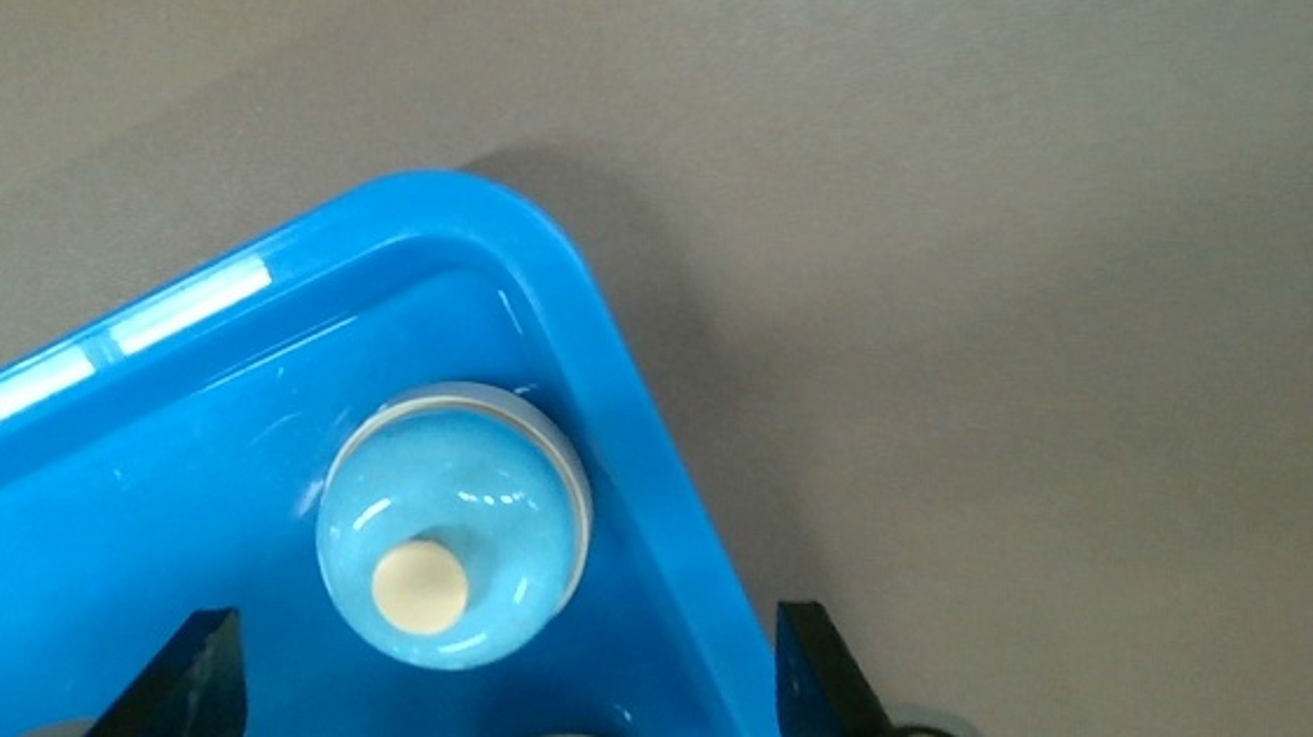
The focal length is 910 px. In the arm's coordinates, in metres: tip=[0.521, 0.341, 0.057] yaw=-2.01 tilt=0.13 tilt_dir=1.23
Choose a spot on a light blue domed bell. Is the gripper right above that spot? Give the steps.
Light blue domed bell: pixel (452, 525)
Going straight down, the gripper lands at: (534, 556)
Gap right in the image ≈ -0.016 m
Gap up in the image ≈ 0.009 m
Image right, in the arm's axes = (cos(yaw), sin(yaw)) = (cos(-2.01), sin(-2.01)) = (-0.425, -0.905)
Image up, in the arm's axes = (-sin(yaw), cos(yaw)) = (0.905, -0.425)
Move = gap right * image right + gap up * image up = -0.016 * (-0.425, -0.905) + 0.009 * (0.905, -0.425) = (0.015, 0.011) m
Target = tip + move = (0.521, 0.341) + (0.015, 0.011) = (0.536, 0.352) m
Length of the move = sqrt(0.015^2 + 0.011^2) = 0.019 m
Lined up (within 0.02 m)? 0.019 < 0.02, so yes
